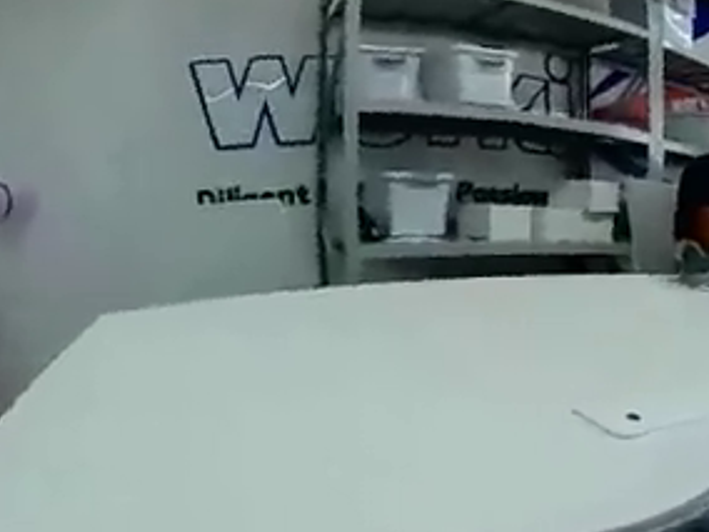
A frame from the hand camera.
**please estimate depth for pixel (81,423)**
Looks like 381 mm.

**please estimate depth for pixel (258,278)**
Looks like 2737 mm.

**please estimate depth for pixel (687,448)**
Looks like 277 mm.

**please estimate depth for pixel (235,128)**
Looks like 2654 mm.

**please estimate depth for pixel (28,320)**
Looks like 2302 mm.

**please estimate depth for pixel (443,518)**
Looks like 234 mm.

